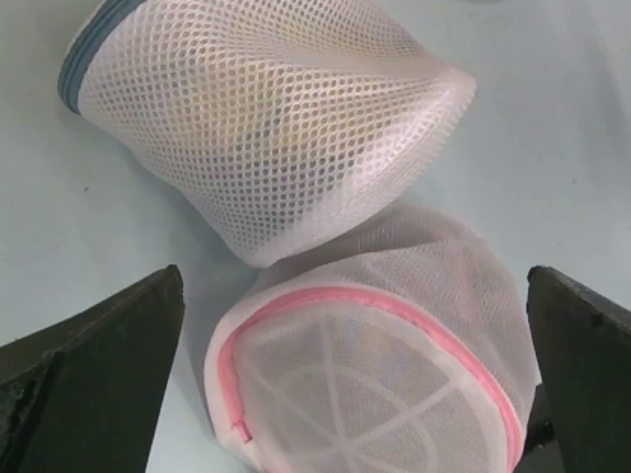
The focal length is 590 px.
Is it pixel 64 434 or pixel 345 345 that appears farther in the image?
pixel 345 345

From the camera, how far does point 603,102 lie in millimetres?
474

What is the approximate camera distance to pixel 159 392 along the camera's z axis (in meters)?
0.138

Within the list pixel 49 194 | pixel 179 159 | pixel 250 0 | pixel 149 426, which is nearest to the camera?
pixel 149 426

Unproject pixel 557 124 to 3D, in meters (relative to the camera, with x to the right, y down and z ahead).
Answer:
(0.194, -0.090, 0.457)

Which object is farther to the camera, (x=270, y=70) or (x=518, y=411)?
(x=518, y=411)

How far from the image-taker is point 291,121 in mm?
241

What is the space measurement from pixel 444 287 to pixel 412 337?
0.051 meters

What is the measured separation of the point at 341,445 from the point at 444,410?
60mm

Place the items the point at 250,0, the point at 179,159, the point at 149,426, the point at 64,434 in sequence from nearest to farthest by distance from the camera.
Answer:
the point at 64,434 < the point at 149,426 < the point at 250,0 < the point at 179,159

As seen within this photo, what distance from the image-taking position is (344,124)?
9.49 inches

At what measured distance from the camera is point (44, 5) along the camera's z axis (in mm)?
356

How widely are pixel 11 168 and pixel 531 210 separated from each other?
0.351 m

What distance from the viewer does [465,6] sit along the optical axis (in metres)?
0.444

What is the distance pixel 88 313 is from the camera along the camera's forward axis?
0.117 meters

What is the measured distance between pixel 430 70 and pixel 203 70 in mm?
104

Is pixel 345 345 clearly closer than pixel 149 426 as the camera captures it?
No

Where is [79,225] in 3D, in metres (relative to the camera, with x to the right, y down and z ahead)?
(-0.135, -0.006, 0.349)

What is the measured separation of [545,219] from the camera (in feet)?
1.456

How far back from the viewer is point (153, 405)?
0.438ft

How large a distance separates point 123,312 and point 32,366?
0.027 m

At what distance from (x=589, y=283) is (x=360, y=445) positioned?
0.257 meters

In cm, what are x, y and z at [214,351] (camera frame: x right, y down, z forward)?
(-5.3, 6.0, 31.9)
